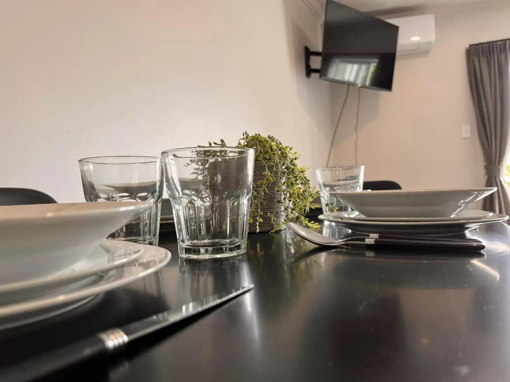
At its longest, the stacked white plate at column 413, row 212 measures roughly 0.257 m.
Physically, the white bowl at column 412, row 203 is about 0.231 m in length.
Straight-line distance, the white bowl at column 412, row 203 to the stacked white plate at column 413, row 212: 0.025 m.
Physically, the grey textured plant pot is about 0.120 m in length.
